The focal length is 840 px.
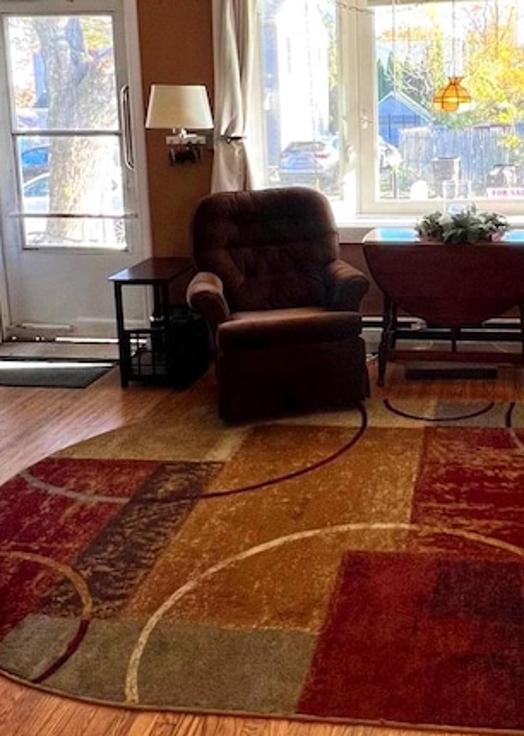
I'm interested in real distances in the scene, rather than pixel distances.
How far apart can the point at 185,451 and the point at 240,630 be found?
1220 millimetres

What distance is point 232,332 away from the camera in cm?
350

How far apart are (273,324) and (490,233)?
1.12m

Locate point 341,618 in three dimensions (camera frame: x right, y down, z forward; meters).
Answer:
(0.21, 0.64, 2.27)

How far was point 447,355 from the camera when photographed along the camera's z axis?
4109mm

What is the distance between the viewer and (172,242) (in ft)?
15.1

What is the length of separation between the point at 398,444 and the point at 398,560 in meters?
0.88

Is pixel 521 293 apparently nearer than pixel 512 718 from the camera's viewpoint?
No

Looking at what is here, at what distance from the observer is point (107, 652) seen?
7.35ft

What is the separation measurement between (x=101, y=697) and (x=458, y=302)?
2363 millimetres

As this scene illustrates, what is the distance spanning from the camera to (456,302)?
380 centimetres

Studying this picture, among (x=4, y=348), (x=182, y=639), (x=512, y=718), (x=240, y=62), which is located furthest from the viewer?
(x=4, y=348)

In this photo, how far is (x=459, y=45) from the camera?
4.16 m

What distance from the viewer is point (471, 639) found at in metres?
2.15

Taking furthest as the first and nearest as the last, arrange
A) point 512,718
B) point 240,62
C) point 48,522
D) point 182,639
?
point 240,62
point 48,522
point 182,639
point 512,718

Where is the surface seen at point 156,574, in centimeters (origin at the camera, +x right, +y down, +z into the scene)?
(-29, 58, 256)

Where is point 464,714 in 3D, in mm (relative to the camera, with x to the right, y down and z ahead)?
(450, 748, 1922)

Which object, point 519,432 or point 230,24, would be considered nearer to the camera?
point 519,432

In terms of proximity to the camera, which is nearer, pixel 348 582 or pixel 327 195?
pixel 348 582

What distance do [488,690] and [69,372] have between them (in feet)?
9.85

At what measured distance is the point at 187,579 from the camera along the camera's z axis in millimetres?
2520

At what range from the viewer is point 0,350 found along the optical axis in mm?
4922

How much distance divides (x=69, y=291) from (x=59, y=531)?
232 cm
